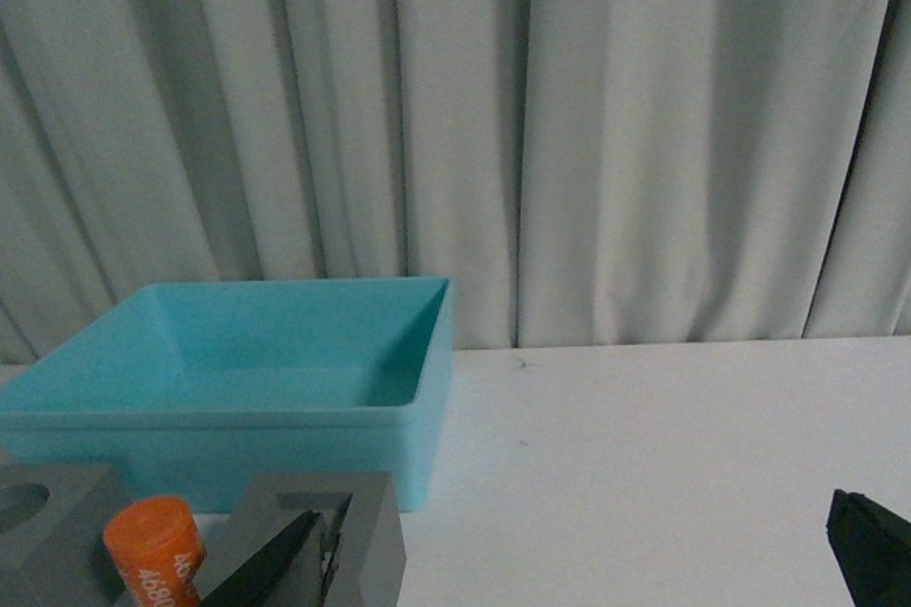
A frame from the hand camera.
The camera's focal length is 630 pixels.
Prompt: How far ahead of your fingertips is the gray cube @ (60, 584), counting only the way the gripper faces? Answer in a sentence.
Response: The along-axis distance from the fingertips to the gray cube @ (60, 584) works out to 182 mm.

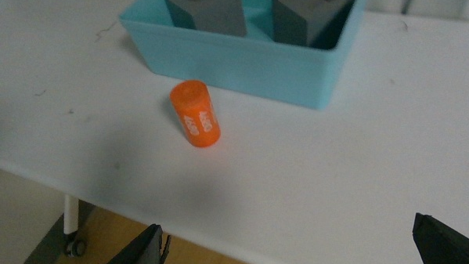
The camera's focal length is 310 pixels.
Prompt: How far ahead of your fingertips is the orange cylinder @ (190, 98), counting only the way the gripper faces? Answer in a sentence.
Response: The along-axis distance from the fingertips to the orange cylinder @ (190, 98) works out to 271 mm.

